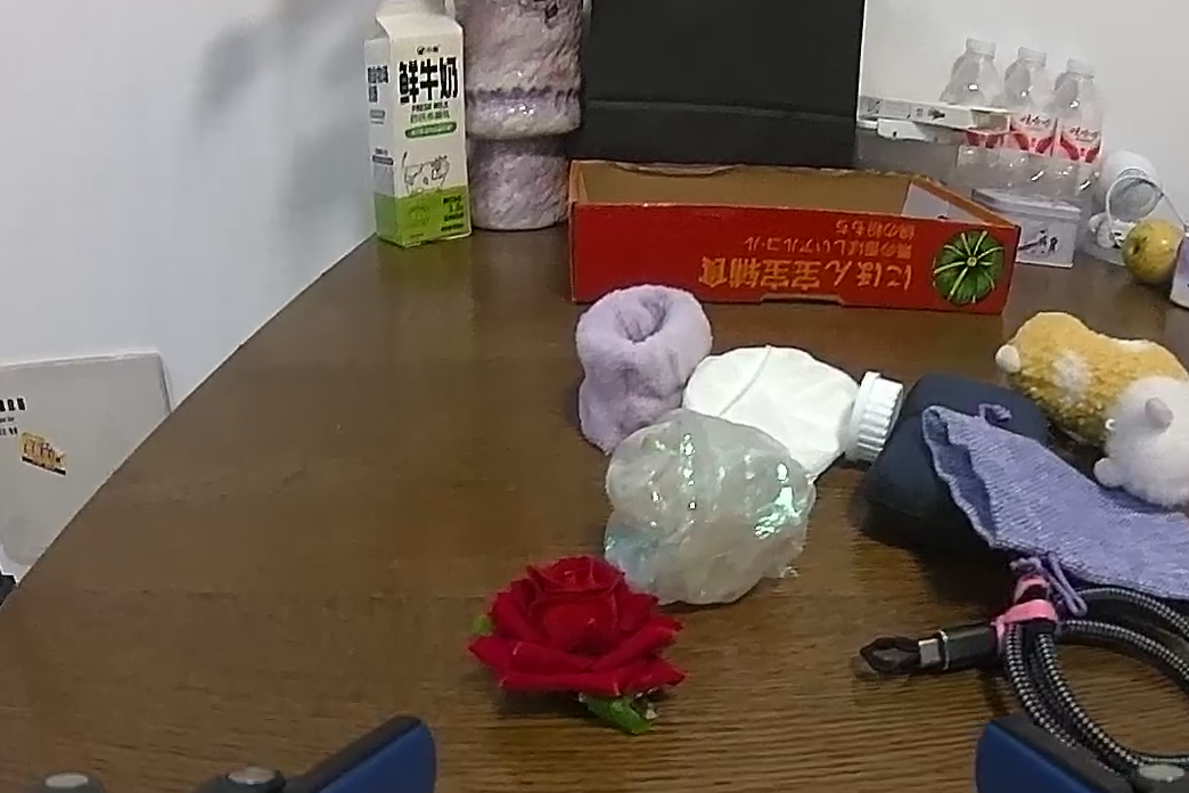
(1) Can you tell whether the red fabric rose at (570, 627) is broader than 40 mm? True or false?
Solution: true
(2) If I'm looking through this camera, how far away is the red box at (746, 236)? [millimetres]
Solution: 556 mm
(3) Determine the distance from the red box at (746, 236) to the red fabric rose at (570, 627). [millimetres]
Solution: 399 mm
